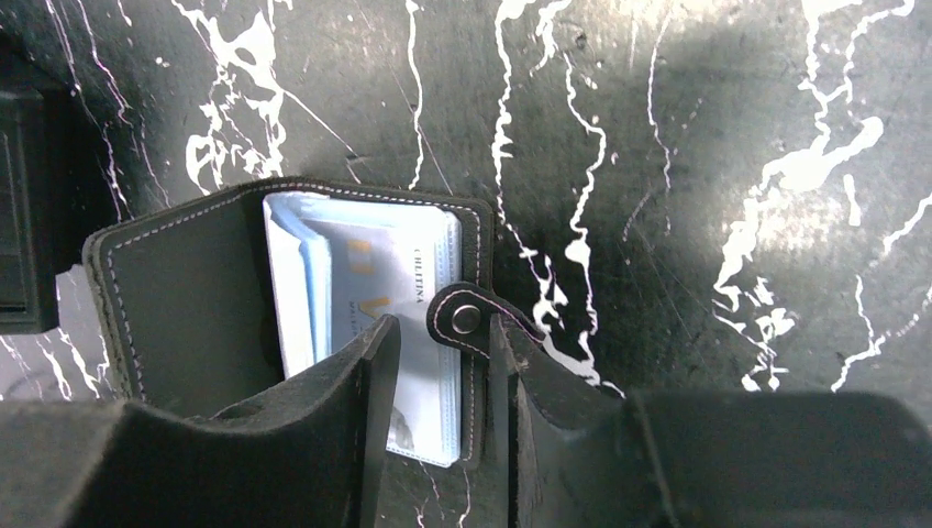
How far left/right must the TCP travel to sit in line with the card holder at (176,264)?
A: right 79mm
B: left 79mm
B: left 79mm
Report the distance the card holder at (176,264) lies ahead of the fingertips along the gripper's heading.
11mm.
